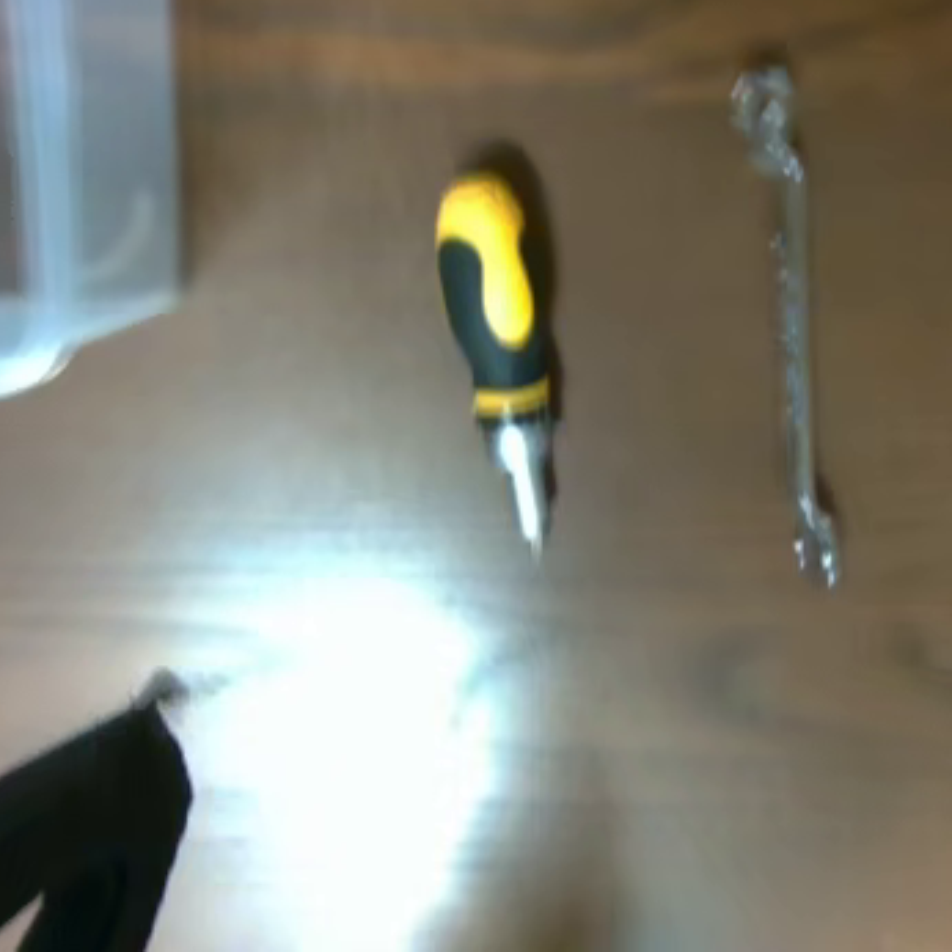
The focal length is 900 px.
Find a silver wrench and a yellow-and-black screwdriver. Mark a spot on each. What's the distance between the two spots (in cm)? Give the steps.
Silver wrench: pixel (760, 89), depth ≈ 28.2 cm
Yellow-and-black screwdriver: pixel (485, 268), depth ≈ 25.8 cm
Difference across the image ≈ 10.4 cm
Depth difference = 28.2 - 25.8 = 2.4 cm
Straight-line distance = √(difference across the image² + depth difference²) = √(10.4² + 2.4²) = 10.7 cm
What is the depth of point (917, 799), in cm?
34.6
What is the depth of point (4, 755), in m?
0.314
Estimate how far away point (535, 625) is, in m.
0.318
